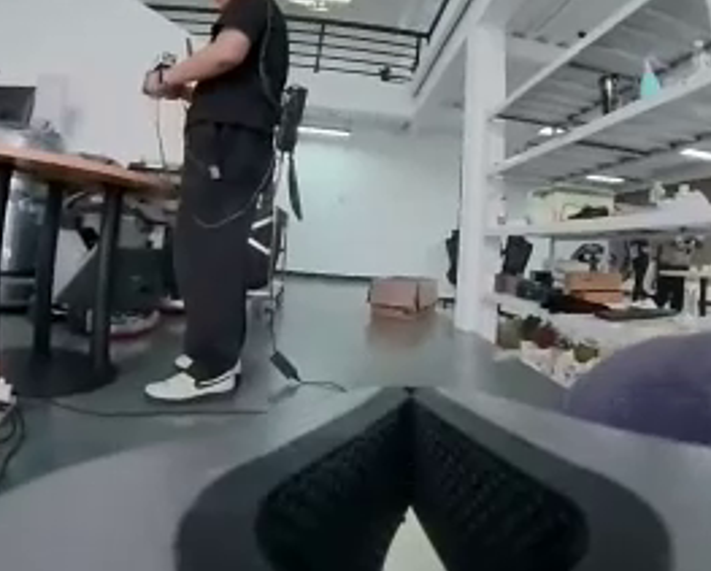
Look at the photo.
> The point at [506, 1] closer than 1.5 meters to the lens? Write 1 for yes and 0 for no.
0
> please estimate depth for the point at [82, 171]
Looks like 1.11 meters.
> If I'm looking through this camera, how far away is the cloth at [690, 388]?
Roughly 0.12 meters.
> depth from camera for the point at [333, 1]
Maybe 6.60 meters.
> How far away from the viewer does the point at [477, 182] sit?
The camera is 2.71 meters from the point at [477, 182].
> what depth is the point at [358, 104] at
Somewhere near 4.88 meters.
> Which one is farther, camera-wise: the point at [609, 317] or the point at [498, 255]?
The point at [498, 255].
